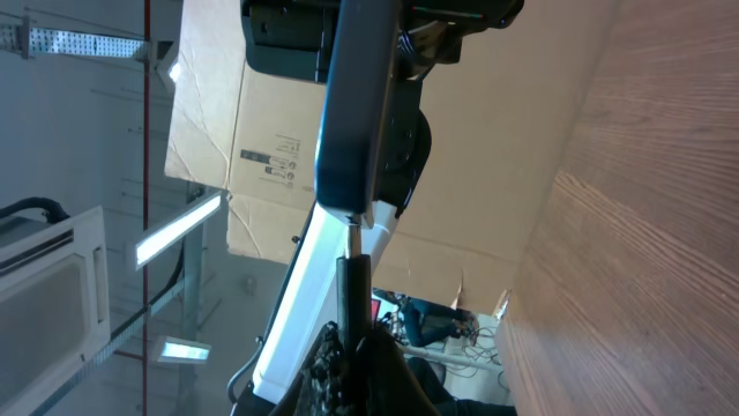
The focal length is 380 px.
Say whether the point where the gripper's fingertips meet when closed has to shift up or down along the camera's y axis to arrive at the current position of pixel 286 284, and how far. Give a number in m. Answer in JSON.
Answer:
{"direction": "down", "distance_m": 0.024}

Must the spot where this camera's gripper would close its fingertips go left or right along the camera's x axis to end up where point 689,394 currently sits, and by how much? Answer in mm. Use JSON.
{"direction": "right", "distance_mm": 307}

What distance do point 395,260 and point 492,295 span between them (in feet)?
0.772

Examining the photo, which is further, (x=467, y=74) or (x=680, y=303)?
(x=467, y=74)

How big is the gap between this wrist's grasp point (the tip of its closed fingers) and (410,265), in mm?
801

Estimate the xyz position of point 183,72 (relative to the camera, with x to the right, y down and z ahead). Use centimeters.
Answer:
(-40.2, -29.4, 81.7)

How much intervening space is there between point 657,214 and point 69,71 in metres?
3.453

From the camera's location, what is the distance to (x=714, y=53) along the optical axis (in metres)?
0.424

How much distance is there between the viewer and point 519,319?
0.742m

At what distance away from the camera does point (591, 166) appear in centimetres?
61.5

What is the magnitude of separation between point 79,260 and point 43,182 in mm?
927

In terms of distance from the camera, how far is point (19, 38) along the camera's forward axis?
199.4cm

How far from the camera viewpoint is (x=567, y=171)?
0.691 meters

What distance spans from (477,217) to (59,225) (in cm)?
223.9

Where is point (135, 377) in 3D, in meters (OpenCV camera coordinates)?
(-2.428, 1.800, 3.908)

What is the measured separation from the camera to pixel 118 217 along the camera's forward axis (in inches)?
131.12

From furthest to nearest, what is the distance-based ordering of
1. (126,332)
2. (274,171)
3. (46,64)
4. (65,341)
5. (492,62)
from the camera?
(126,332), (46,64), (65,341), (274,171), (492,62)

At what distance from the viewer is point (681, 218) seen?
40.9cm

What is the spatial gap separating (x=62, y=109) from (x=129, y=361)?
8.392 ft

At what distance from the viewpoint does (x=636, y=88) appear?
54.5cm

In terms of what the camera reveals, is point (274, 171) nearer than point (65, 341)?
Yes

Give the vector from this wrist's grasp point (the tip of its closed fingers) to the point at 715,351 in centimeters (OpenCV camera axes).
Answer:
(31.8, 9.8, 24.4)

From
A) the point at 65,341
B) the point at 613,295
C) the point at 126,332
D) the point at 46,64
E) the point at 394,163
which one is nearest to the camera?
the point at 394,163

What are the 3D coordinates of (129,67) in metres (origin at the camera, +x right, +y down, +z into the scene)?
(-1.954, -1.147, 3.071)

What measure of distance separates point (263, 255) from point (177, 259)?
141.54 inches

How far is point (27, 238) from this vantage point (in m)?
1.852

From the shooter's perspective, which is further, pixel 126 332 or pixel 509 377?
pixel 126 332
